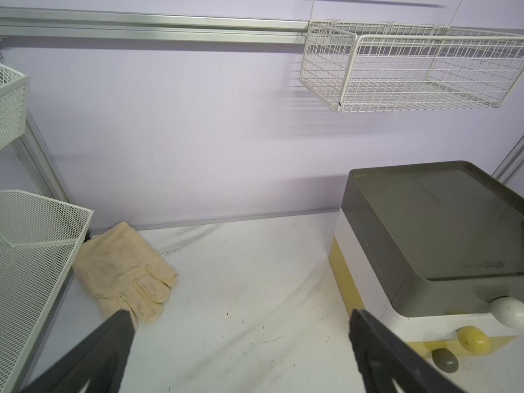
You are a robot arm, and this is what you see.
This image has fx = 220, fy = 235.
Quick question: up or down in the image to get the gripper closer to the yellow knob at [473, 339]?
Down.

Compared with the gripper, is the white knob at [508, 310] farther left?
No.

What direction should the gripper shift laterally to get closer to the yellow knob at [473, 339]?
Right.

On screen, is the yellow knob at [473, 339] positioned down or up compared with the beige cloth at [126, 275]?
Down.

what's the camera-frame offset from the round grey knob at [444, 360] to the white knob at [508, 310] (left/right, up/down, forward/back)?
0.2 cm to the right, 10.1 cm up and 7.4 cm back.

Would carrying the yellow knob at [473, 339] to the beige cloth at [126, 275] move it farther from the camera or closer to the camera?
Farther.

Moving left or right — which one takes the gripper toward the beige cloth at [126, 275]?
Left.

